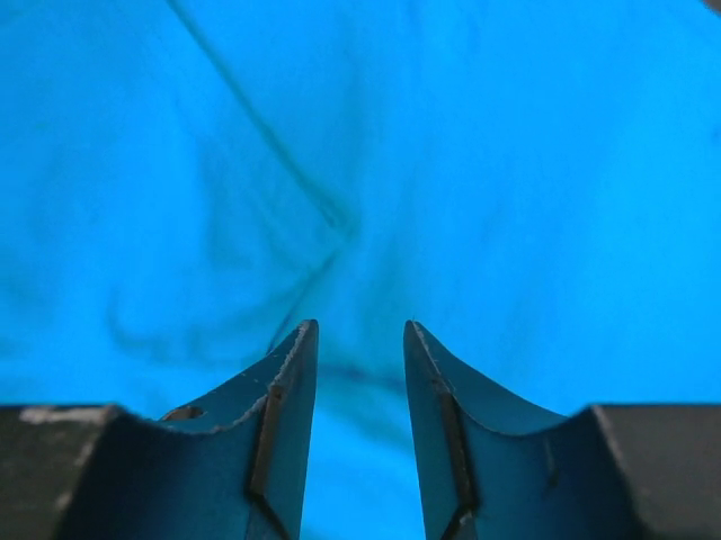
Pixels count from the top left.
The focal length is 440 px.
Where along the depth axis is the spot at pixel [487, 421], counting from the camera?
6.8 centimetres.
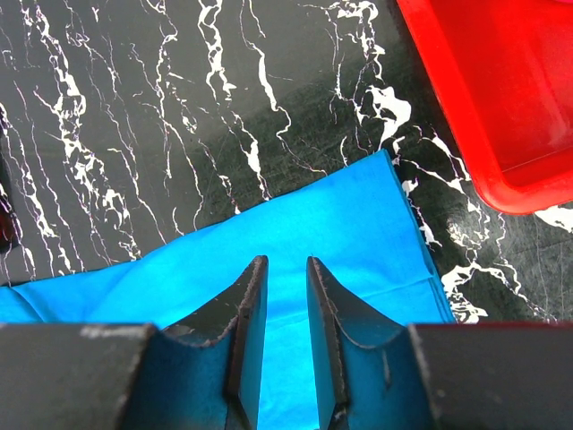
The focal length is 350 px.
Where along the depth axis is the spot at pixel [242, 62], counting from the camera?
31.3 centimetres.
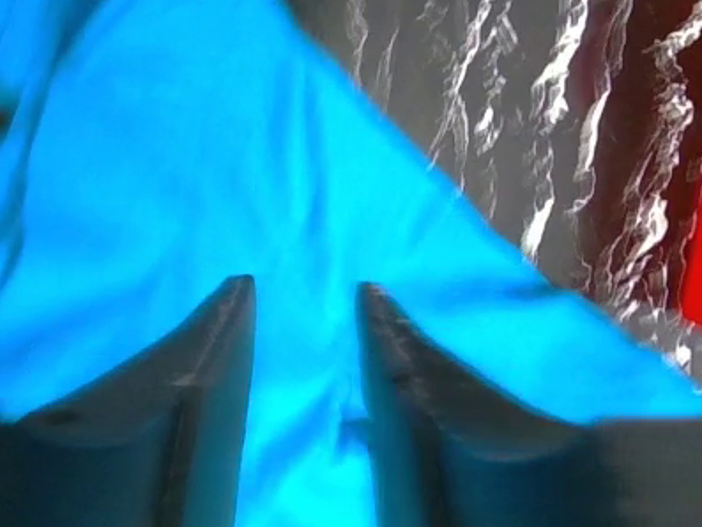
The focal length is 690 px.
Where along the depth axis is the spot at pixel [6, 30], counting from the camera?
21.6 centimetres.
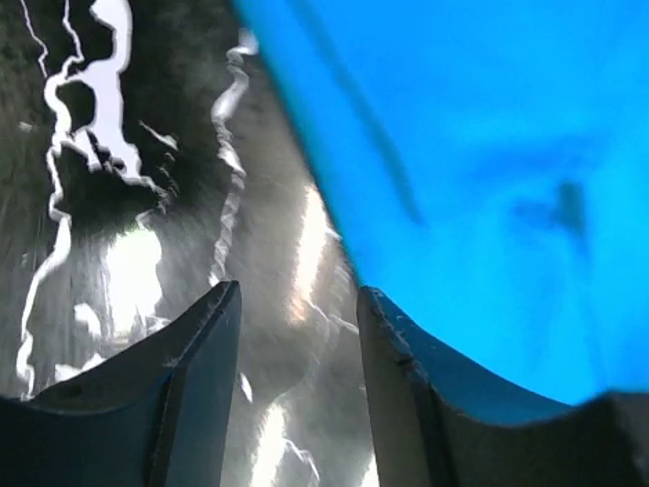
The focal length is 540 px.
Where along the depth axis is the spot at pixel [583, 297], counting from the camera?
28.6 centimetres.
